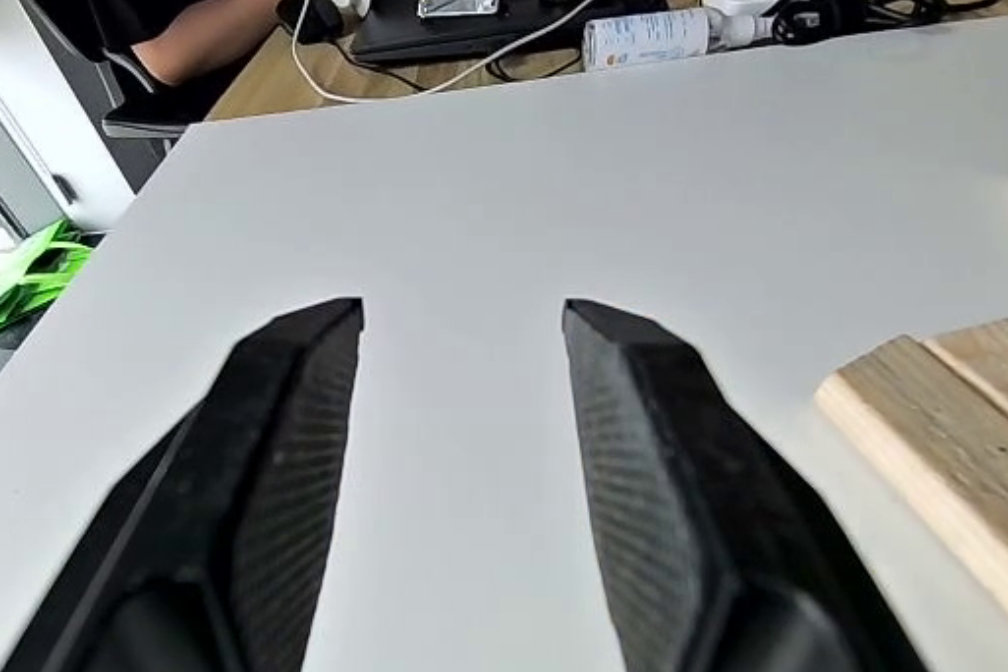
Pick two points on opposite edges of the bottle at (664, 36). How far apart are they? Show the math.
Actual span: about 14.1 cm
Endpoints: (583, 46), (771, 23)
Apparent span = sqrt((771 - 583)^2 + (46 - 23)^2) = 189 px
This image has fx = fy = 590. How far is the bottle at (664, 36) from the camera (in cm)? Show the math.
Depth = focal length * actual span / apparent span = 590 * 14.1 / 189 = 44.0 cm
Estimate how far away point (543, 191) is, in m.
0.358
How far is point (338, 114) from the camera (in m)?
0.485
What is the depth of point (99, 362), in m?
0.307
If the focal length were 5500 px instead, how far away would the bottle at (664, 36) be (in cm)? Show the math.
Depth = focal length * actual span / apparent span = 5500 * 14.1 / 189 = 410.3 cm
